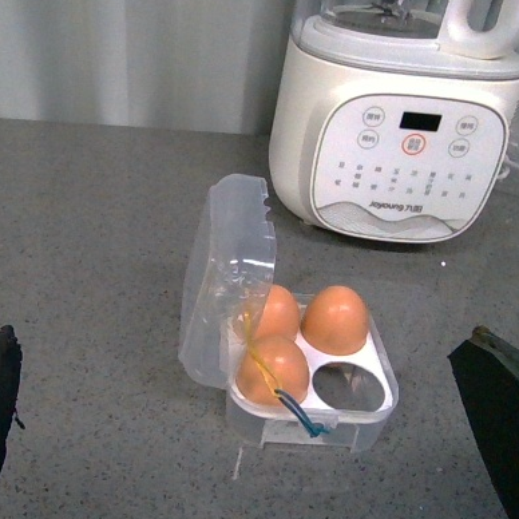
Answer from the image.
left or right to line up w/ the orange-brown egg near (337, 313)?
right
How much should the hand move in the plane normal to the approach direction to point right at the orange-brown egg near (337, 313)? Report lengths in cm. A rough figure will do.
right: 8 / down: 14
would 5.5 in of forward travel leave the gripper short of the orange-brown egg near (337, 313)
yes
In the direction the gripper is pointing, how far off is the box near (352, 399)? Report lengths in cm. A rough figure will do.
14
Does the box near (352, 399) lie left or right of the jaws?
right
